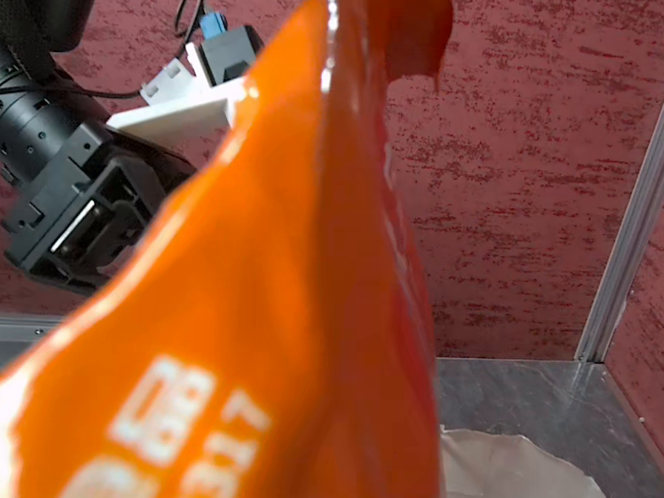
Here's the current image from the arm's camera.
Depth to the spot at pixel (452, 86), please.
(A) 635 mm
(B) 410 mm
=> (A)
Say the depth of the spot at pixel (595, 437).
(A) 377 mm
(B) 630 mm
=> (B)
For this image, determine the depth of the spot at pixel (597, 137).
(A) 1083 mm
(B) 655 mm
=> (B)
